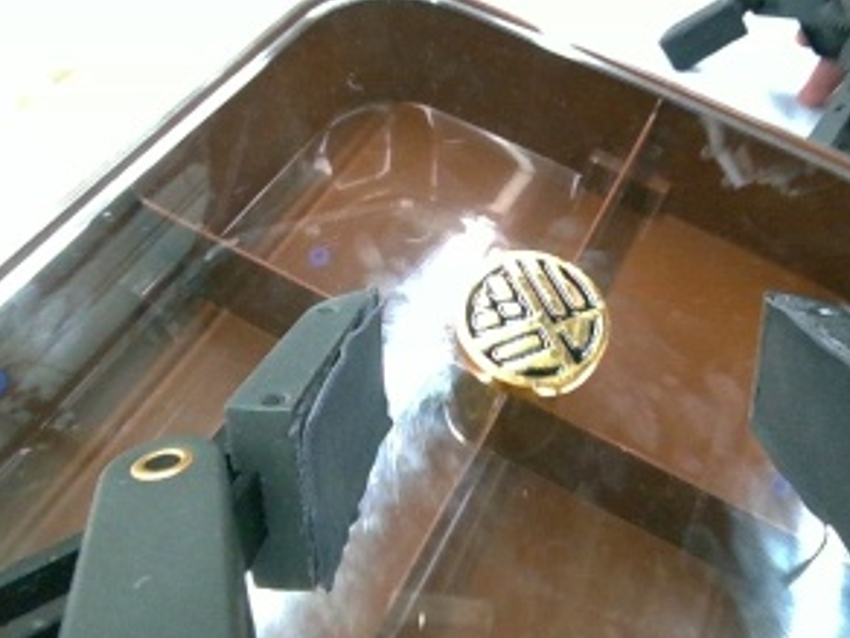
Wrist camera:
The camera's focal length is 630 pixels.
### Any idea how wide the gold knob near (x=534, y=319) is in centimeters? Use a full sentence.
Edge to edge, the gold knob near (x=534, y=319) spans 3.1 centimeters.

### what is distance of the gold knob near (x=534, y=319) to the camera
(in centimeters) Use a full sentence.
The gold knob near (x=534, y=319) is at a depth of 13.1 centimeters.

